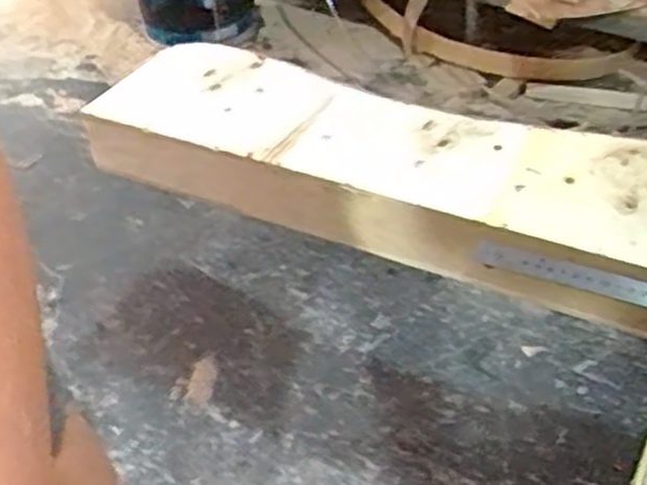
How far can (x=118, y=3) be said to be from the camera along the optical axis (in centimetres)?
187.8

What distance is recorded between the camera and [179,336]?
1.13 m

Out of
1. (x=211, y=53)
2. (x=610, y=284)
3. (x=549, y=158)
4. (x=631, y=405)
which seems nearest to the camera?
(x=610, y=284)

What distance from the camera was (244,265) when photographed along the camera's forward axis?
4.045ft

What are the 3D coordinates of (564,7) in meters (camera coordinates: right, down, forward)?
(0.398, -0.388, 1.337)

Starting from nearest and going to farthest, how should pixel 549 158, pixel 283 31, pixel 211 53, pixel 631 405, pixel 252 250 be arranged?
pixel 549 158, pixel 211 53, pixel 631 405, pixel 252 250, pixel 283 31

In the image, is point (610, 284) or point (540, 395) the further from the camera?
point (540, 395)

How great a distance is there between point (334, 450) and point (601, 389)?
33.6 cm

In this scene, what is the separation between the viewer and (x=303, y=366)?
42.31 inches

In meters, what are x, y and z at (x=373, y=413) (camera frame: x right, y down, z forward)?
(0.062, 0.213, 1.013)

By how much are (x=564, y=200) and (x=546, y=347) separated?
0.44m

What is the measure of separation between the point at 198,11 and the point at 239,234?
0.54 metres

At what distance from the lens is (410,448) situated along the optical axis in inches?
38.24

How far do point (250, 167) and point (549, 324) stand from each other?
524mm

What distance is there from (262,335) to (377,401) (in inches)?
7.72

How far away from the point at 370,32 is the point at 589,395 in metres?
0.95

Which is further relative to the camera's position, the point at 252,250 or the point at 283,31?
the point at 283,31

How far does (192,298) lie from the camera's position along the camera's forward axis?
118.9cm

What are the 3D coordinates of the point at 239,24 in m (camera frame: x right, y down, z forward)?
(-0.167, -0.431, 1.626)

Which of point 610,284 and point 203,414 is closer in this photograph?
point 610,284

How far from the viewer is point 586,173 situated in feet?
2.19

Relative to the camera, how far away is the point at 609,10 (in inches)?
51.92

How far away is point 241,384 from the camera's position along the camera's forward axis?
1066mm
